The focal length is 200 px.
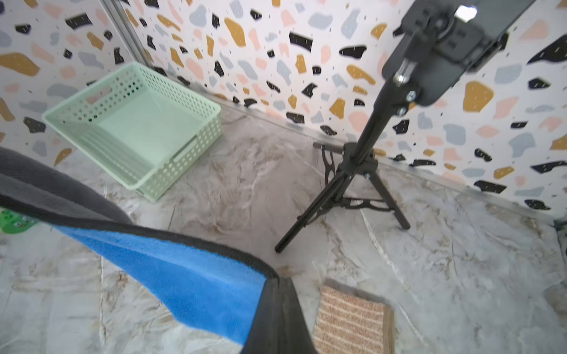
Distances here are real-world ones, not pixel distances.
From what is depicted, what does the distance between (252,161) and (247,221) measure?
0.479 feet

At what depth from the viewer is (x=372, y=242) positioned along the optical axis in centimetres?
40.7

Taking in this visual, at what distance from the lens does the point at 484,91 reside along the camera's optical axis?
1.138 ft

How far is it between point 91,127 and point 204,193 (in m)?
0.371

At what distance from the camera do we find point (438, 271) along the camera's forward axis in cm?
38.2

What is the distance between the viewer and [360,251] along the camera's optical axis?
1.310ft

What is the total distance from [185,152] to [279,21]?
1.069 feet

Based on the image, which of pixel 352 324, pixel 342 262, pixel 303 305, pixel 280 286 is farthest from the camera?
pixel 342 262

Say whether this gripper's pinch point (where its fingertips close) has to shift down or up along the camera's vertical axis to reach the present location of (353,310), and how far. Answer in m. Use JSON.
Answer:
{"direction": "down", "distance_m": 0.161}

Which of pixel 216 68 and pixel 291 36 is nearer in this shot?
pixel 291 36

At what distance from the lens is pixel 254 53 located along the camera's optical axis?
482 millimetres

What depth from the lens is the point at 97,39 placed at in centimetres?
52.6

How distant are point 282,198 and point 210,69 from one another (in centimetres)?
41.0

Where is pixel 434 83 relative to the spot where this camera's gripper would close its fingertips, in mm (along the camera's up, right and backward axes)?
(135, 153, -101)

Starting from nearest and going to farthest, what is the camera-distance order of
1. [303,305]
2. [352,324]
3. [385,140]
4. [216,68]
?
1. [352,324]
2. [303,305]
3. [385,140]
4. [216,68]

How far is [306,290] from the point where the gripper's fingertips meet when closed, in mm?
311

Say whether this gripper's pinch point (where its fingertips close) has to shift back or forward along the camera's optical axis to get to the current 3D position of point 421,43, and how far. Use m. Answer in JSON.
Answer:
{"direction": "forward", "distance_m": 0.080}

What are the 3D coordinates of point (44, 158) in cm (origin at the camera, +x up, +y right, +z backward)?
(4.0, -60.7, -51.1)

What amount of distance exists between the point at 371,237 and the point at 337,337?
0.182 meters

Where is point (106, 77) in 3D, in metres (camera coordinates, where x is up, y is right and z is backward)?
(0.243, -0.460, -0.527)

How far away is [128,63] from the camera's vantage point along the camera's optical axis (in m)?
0.614

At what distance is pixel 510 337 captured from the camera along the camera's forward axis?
0.333 meters

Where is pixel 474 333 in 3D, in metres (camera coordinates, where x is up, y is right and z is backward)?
(-0.250, 0.331, -0.335)

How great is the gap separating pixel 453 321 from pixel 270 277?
440 mm

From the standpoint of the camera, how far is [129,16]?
1.823 ft

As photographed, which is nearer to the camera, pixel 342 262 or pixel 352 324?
pixel 352 324

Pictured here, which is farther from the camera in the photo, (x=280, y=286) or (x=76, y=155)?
(x=76, y=155)
